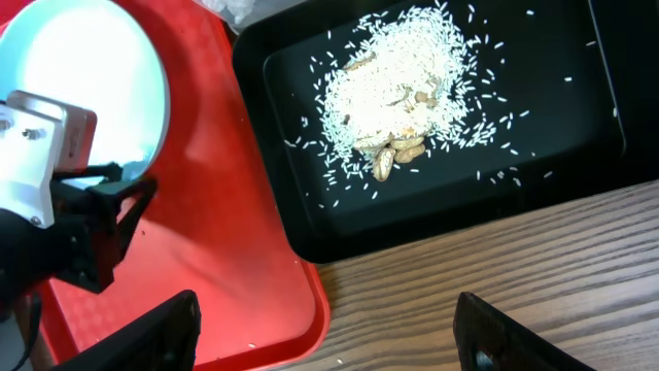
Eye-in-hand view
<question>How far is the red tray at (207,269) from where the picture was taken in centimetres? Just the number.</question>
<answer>31.4</answer>
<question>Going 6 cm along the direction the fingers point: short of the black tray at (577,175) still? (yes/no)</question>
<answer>yes</answer>
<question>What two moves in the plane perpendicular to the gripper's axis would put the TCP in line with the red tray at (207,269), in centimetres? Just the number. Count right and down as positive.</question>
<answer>(-11.3, 13.2)</answer>
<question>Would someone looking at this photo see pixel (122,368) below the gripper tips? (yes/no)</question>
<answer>yes</answer>
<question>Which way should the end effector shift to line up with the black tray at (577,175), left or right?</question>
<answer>right</answer>
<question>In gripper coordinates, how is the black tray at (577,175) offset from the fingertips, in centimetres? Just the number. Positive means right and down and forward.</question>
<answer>(18.3, 2.4, 15.4)</answer>
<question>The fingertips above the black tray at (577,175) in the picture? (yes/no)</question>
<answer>no</answer>
